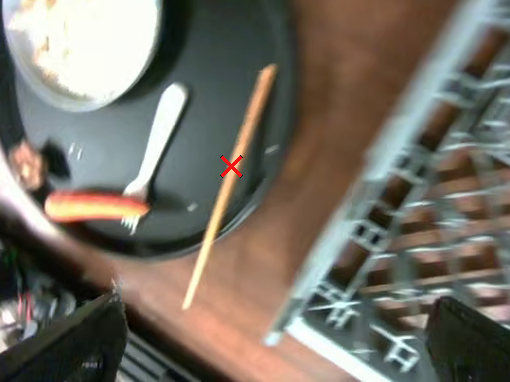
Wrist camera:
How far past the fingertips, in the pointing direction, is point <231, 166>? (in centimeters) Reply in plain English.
The gripper's remaining advance to be level with point <231, 166> is 23.1 cm.
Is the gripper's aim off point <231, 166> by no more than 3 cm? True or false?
false
